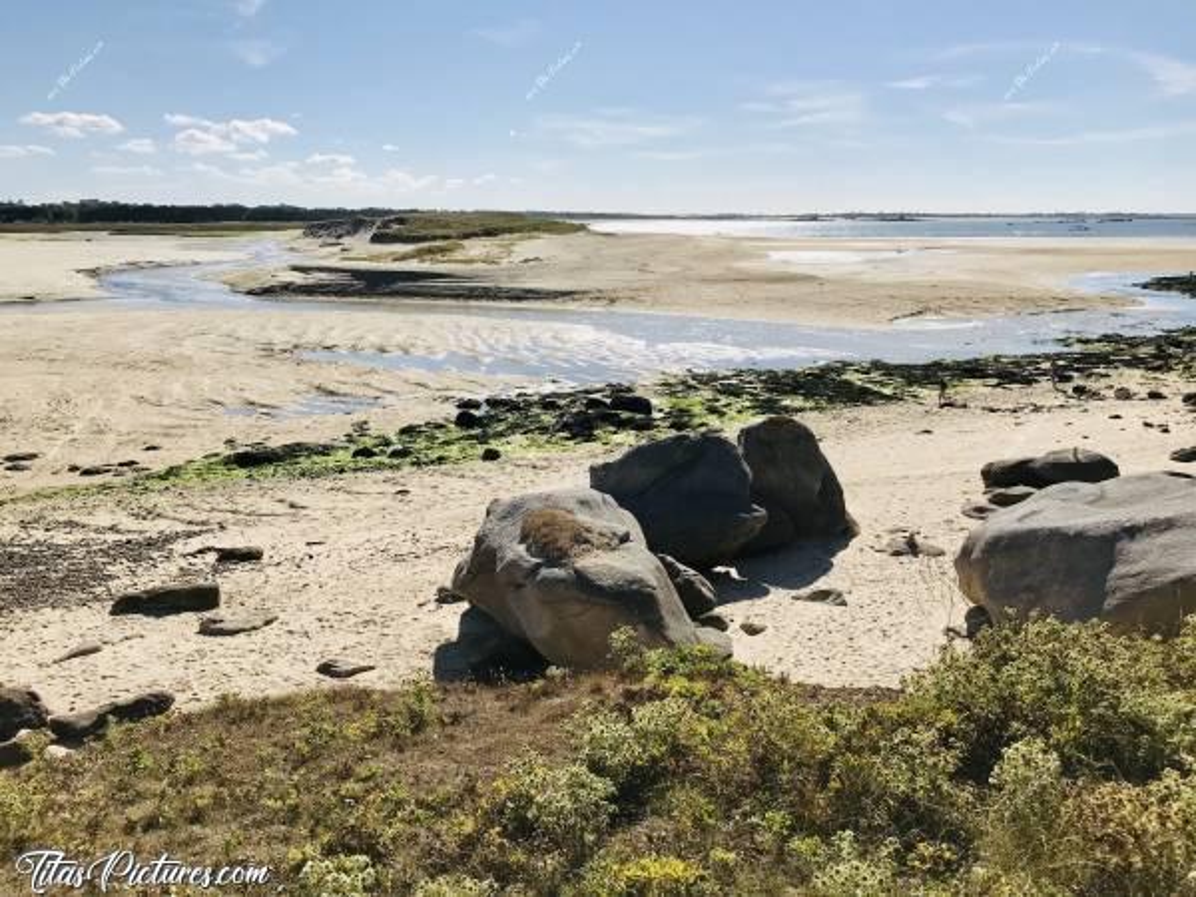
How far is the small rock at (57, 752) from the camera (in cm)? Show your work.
Edges: (43, 750), (74, 755)
Physical size ≈ 32.8 cm
Apparent size = √((74 - 43)² + (755 - 750)²) = 31 px
Focal length ≈ 1050 px
Depth = focal length × physical size / apparent size = 1050 × 32.8 / 31 = 1111.0 cm
